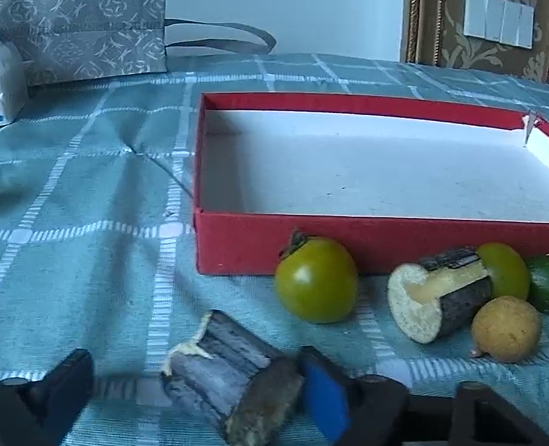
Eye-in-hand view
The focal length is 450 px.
Between the dark sugarcane chunk at (230,392) and point (545,376), the one that comes first in depth is the dark sugarcane chunk at (230,392).
A string stretched from the dark sugarcane chunk at (230,392) to the brown round fruit at (506,328) would measure 11.4 cm.
The red box at (382,240) sits 20.3 cm from the camera.
